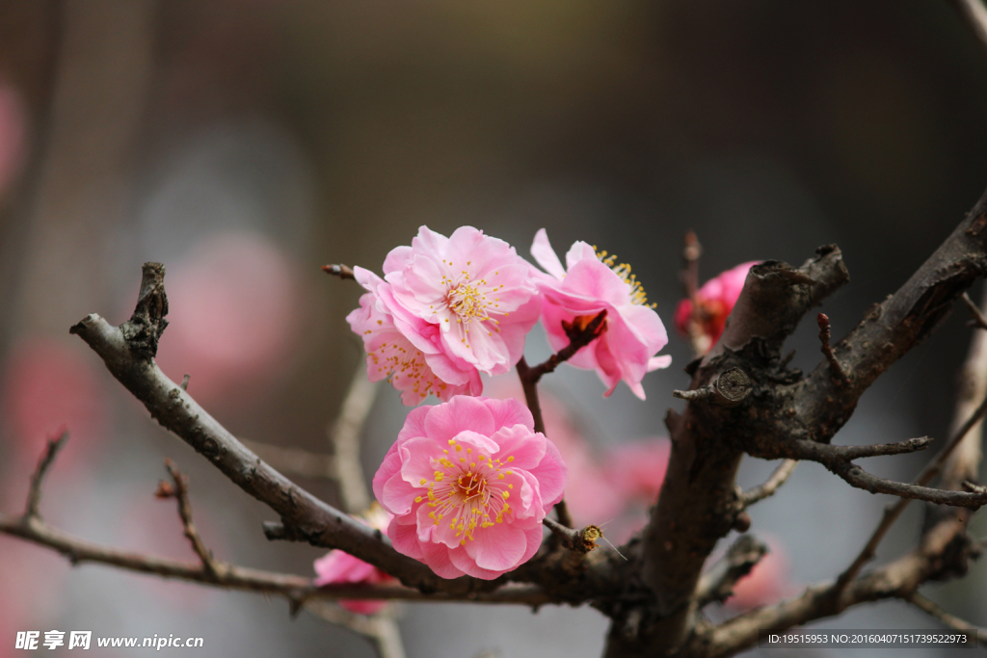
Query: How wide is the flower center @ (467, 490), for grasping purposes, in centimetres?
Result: 1.1 centimetres.
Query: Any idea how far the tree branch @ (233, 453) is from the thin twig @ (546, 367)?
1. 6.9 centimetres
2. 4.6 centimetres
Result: 2. 4.6 centimetres
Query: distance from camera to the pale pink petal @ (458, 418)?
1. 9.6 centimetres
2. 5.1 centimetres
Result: 1. 9.6 centimetres
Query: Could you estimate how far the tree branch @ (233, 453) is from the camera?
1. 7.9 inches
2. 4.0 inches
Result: 2. 4.0 inches
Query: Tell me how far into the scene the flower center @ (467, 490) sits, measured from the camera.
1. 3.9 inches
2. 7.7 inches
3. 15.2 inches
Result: 1. 3.9 inches
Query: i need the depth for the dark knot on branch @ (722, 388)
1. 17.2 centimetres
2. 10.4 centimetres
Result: 2. 10.4 centimetres
